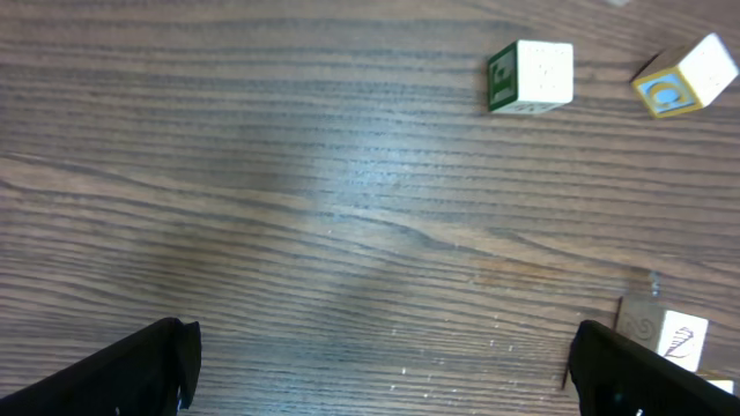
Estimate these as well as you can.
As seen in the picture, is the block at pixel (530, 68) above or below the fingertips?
Above
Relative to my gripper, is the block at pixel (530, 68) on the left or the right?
Right
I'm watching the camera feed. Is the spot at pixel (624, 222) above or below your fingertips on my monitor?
Above
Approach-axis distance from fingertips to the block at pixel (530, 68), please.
4.9 inches
